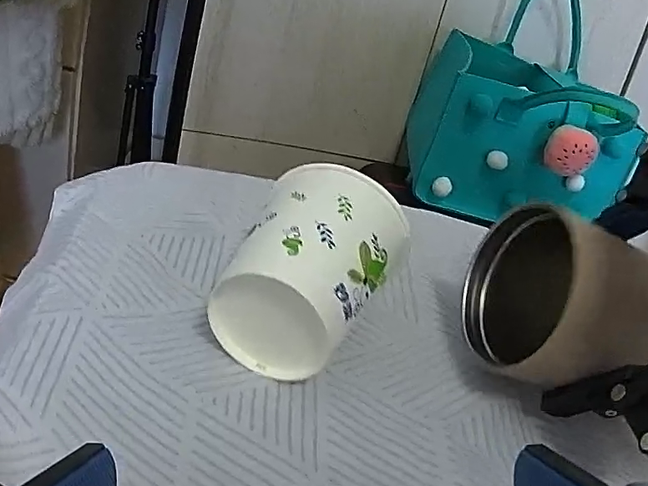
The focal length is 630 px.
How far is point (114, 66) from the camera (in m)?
1.030
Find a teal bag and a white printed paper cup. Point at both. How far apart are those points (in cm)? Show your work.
Teal bag: at (483, 118), depth ≈ 70.5 cm
White printed paper cup: at (331, 235), depth ≈ 24.4 cm
Gap in the image plane ≈ 28.1 cm
Depth gap = 70.5 - 24.4 = 46.1 cm
Distance = sqrt(gap in the image plane^2 + depth gap^2) = sqrt(28.1^2 + 46.1^2) = 54.0 cm
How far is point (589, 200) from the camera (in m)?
0.779
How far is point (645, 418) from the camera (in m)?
0.211
